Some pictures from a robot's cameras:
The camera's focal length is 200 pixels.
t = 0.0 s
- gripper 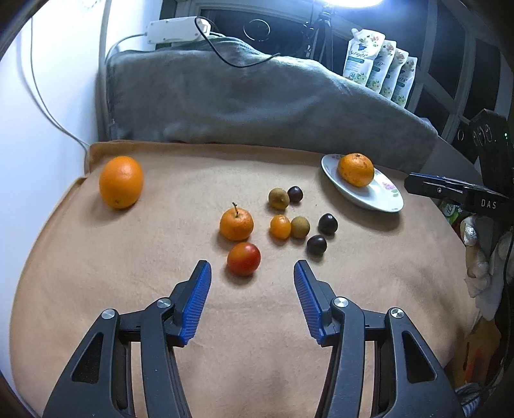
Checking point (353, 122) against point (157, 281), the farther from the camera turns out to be point (353, 122).
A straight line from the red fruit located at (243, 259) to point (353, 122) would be 34.9 cm long.
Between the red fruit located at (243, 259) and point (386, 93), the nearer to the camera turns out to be the red fruit located at (243, 259).
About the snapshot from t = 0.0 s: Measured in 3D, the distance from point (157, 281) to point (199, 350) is 7.5 cm.
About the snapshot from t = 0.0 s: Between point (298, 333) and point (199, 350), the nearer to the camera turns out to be point (199, 350).
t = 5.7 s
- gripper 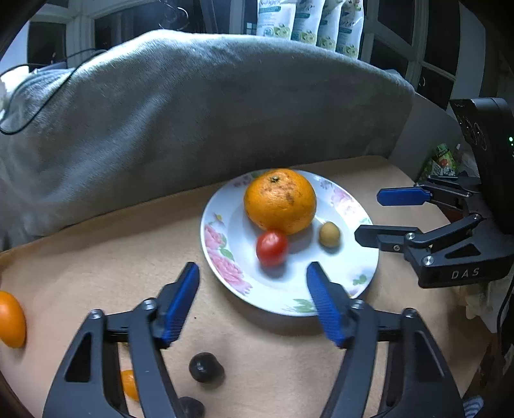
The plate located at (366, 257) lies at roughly 16.7 cm from the camera.
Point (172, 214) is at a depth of 21.5 cm.
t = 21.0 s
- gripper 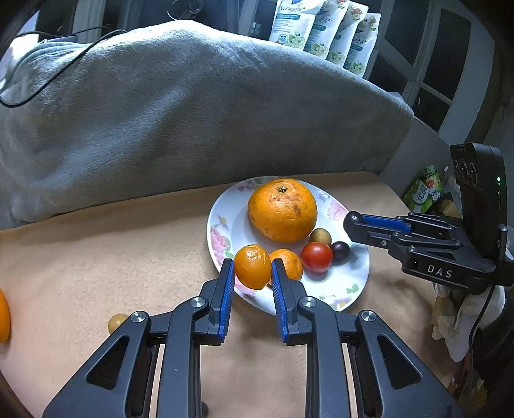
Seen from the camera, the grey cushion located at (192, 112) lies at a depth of 15.0 cm.
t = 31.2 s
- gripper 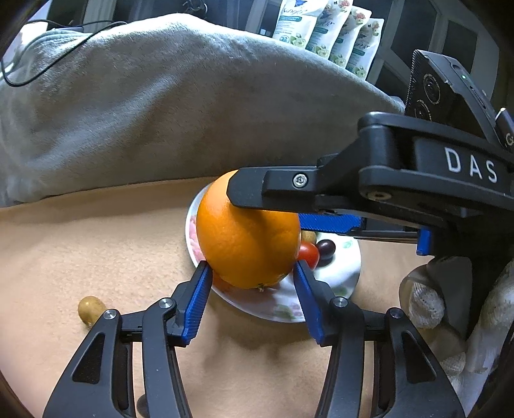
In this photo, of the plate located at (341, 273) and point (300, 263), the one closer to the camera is point (300, 263).
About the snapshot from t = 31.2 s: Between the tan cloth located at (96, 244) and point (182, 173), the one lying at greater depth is point (182, 173).
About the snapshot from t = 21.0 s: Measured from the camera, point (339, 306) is 14.7 cm away.
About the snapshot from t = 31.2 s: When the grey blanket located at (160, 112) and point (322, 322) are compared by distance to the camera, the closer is point (322, 322).
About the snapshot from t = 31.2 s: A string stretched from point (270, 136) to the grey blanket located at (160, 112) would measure 12.7 cm.
